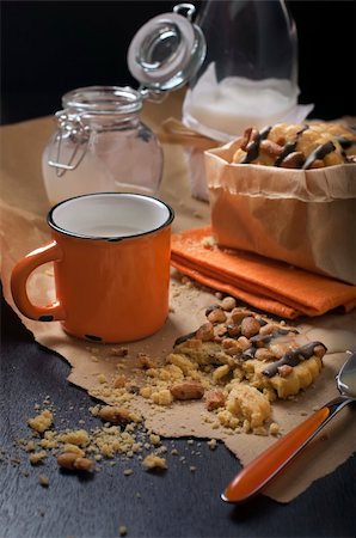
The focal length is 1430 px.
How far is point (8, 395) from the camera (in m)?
0.86
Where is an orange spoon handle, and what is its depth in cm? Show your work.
Pixel: (280, 454)
Edges: (223, 500), (347, 397)
Size in pixels = √((347 − 223)² + (500 − 397)²) = 161 px
Real size ≈ 8.8 cm
Distance from the camera = focal length × real size / size in pixels = 1430 × 8.8 / 161 = 78.2 cm
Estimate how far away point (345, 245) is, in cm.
97.5
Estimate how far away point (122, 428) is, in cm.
83.3
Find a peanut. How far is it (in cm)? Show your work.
Pixel: (115, 415)
Edges: (99, 413), (132, 419)
Size in pixels = √((132 − 99)² + (419 − 413)²) = 34 px
Real size ≈ 1.9 cm
Distance from the camera = focal length × real size / size in pixels = 1430 × 1.9 / 34 = 79.9 cm
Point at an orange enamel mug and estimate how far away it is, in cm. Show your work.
Pixel: (104, 267)
Edges: (61, 322), (158, 200)
Size in pixels = √((158 − 61)² + (322 − 200)²) = 156 px
Real size ≈ 9.9 cm
Distance from the camera = focal length × real size / size in pixels = 1430 × 9.9 / 156 = 90.8 cm
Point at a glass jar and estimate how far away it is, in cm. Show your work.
Pixel: (116, 121)
Edges: (56, 202), (192, 6)
Size in pixels = √((192 − 56)² + (202 − 6)²) = 239 px
Real size ≈ 18.2 cm
Distance from the camera = focal length × real size / size in pixels = 1430 × 18.2 / 239 = 108.9 cm
